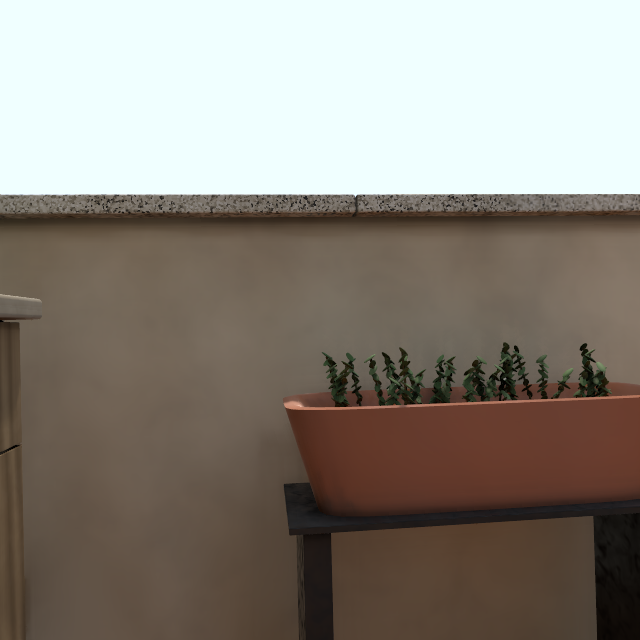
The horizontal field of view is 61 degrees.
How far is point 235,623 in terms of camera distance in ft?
3.320

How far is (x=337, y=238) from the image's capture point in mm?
1041

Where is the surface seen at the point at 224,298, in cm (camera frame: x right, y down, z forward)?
(-17.9, -4.0, 101.8)

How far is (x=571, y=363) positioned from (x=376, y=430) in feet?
1.717

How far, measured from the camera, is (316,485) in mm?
804

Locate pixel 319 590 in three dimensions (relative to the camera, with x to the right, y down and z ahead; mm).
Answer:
(-1, 383, 769)

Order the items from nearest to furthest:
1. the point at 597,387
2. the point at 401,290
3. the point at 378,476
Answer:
the point at 378,476 < the point at 597,387 < the point at 401,290

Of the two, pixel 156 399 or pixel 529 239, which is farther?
pixel 529 239

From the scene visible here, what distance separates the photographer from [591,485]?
82.6 cm

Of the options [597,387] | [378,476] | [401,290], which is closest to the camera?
[378,476]

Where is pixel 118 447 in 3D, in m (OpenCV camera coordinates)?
(-0.369, 0.234, 0.995)

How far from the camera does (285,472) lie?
1025 millimetres

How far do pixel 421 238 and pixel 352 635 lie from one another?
2.535 ft

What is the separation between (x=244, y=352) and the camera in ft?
3.347

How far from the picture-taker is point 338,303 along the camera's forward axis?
104.0cm

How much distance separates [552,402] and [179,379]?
0.639 meters

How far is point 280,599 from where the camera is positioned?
1021 millimetres

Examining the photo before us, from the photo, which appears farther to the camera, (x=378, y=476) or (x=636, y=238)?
(x=636, y=238)

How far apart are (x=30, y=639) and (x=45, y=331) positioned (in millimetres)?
554

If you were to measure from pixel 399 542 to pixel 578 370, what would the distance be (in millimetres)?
492

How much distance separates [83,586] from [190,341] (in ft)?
1.584

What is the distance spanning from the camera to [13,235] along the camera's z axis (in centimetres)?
98.1
